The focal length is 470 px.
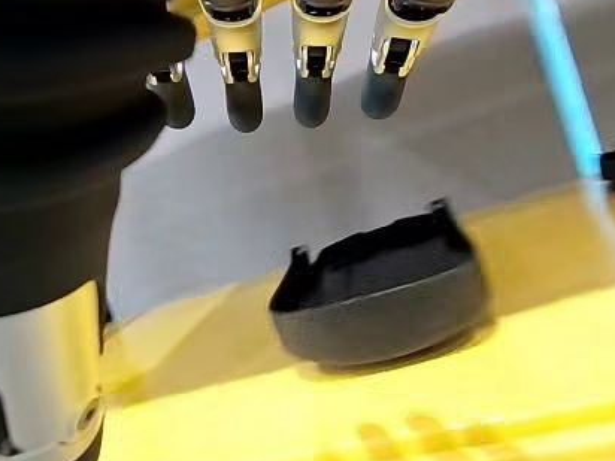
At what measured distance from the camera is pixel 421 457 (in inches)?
7.49

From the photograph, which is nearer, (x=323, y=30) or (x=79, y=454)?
(x=79, y=454)

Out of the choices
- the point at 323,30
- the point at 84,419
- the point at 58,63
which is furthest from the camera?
the point at 323,30

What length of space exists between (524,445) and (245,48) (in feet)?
0.59

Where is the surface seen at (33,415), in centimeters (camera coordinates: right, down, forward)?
(-4.0, 2.7, 7.0)

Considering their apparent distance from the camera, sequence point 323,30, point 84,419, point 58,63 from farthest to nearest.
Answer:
1. point 323,30
2. point 84,419
3. point 58,63

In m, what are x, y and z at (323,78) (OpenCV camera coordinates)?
(0.007, -0.065, 0.198)

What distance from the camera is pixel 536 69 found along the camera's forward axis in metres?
0.66

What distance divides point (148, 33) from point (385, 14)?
0.364 feet

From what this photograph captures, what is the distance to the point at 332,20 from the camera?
0.546 ft

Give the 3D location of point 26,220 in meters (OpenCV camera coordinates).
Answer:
(-0.032, -0.001, 0.053)

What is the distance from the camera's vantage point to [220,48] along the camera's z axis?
6.84 inches

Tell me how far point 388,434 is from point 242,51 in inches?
6.47

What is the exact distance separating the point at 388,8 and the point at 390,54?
0.02m

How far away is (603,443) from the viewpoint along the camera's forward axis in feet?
0.57

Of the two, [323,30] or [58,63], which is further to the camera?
[323,30]

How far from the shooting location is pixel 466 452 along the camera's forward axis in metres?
0.19

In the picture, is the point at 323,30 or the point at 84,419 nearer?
the point at 84,419

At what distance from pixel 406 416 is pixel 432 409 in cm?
1.1

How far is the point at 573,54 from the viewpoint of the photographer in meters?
0.65

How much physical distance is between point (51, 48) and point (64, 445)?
0.06 metres

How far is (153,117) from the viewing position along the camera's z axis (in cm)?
6.1

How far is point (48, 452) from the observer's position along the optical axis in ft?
0.25
